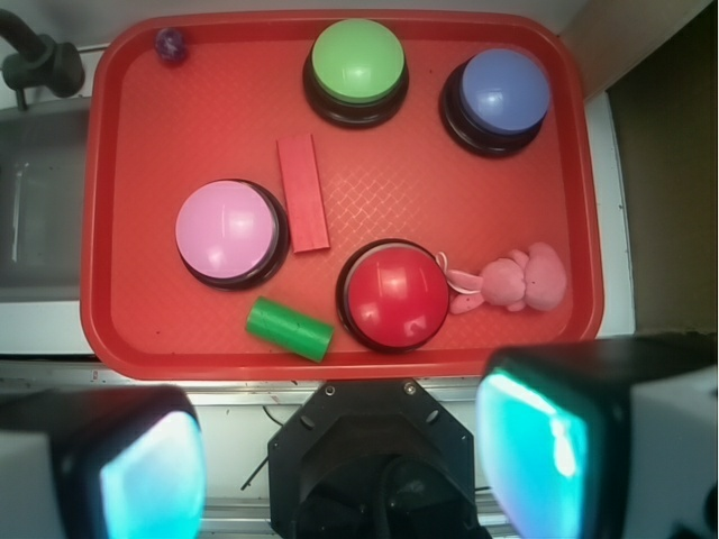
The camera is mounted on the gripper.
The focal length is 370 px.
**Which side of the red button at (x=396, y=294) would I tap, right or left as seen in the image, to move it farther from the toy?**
right

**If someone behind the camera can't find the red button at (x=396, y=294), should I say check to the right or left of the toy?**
left

